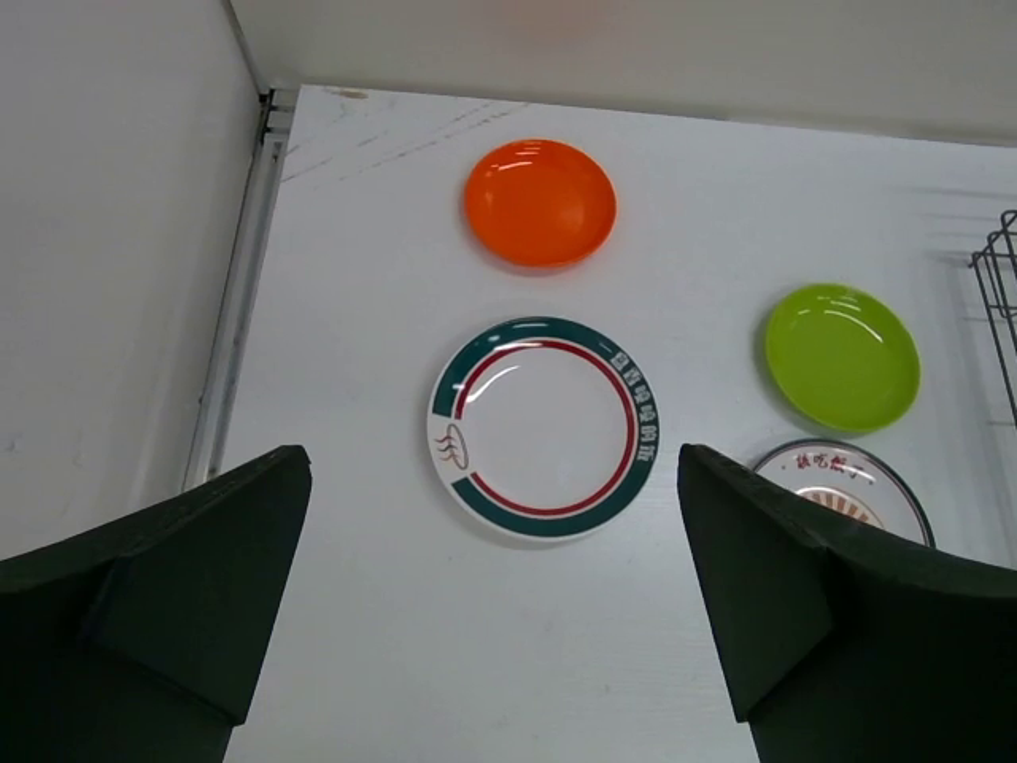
- Is it false that the lime green plate seen at (842, 356) sits left of the photo's centre?
- yes
- Hit the lime green plate seen at (842, 356) sideways toward the farthest side edge of the frame. Which way is that, left or right?
- left
